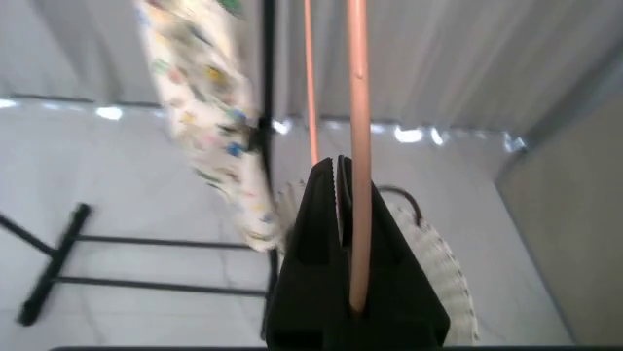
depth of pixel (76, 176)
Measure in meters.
about 1.220 m
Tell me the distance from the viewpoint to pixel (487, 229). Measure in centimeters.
about 130.0 cm
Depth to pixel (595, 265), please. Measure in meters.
about 1.012 m
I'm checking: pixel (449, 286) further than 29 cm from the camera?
yes
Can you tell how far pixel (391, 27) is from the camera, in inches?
about 46.8 in
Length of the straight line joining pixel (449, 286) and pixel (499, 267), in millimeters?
about 637 mm
